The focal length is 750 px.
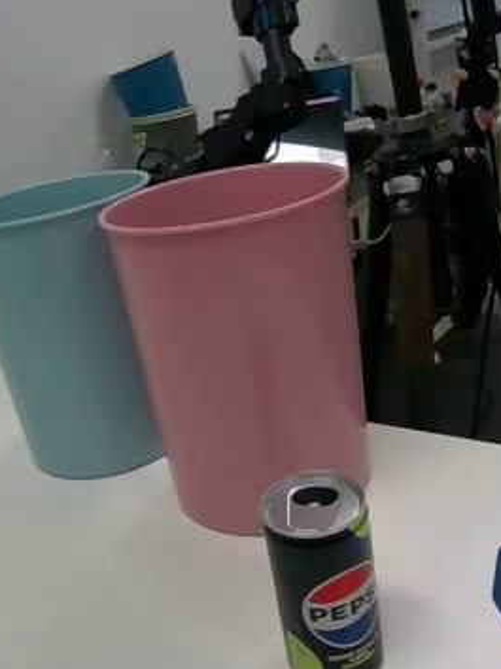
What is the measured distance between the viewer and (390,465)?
559mm

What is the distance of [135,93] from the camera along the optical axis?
213.2 centimetres

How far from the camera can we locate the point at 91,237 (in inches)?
21.05

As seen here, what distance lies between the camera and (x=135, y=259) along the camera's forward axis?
444 mm

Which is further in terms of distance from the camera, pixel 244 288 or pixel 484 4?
pixel 484 4

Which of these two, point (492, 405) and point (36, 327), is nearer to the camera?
point (36, 327)

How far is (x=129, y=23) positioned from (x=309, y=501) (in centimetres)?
214.5

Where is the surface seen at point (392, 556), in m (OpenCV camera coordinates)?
(0.089, 0.140, 0.465)

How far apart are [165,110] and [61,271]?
173.8cm

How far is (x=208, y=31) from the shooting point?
2.530 metres

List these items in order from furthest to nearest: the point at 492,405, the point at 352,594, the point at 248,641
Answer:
1. the point at 492,405
2. the point at 248,641
3. the point at 352,594

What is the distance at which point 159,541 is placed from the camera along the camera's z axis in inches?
20.27

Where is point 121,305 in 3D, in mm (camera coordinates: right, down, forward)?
(-98, -22, 563)

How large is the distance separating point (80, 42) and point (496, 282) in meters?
1.525

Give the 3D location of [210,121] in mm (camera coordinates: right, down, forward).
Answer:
(-139, -736, 2598)

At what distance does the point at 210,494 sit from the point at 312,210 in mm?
203

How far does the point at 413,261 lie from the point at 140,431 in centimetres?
43.9

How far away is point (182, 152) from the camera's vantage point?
220.6 cm

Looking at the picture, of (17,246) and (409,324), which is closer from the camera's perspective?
(17,246)

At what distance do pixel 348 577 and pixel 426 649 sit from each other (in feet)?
0.280

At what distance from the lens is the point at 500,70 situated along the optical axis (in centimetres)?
97.8

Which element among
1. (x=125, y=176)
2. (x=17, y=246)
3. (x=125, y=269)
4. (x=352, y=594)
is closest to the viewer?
(x=352, y=594)

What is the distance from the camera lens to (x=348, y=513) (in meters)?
0.351
